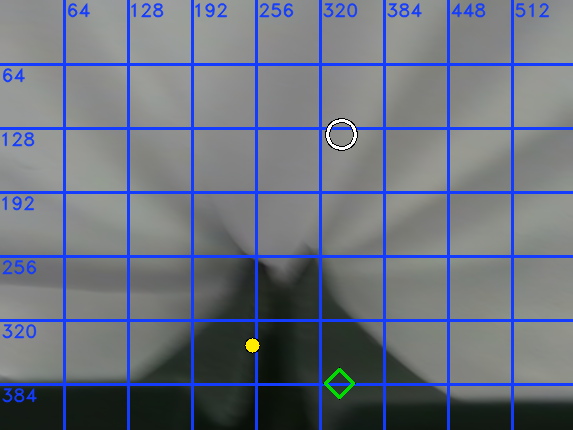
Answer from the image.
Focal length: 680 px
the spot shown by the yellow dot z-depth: 9.1 centimeters
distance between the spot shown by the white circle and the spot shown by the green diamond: 6.5 centimeters
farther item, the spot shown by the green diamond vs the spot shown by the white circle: The spot shown by the white circle
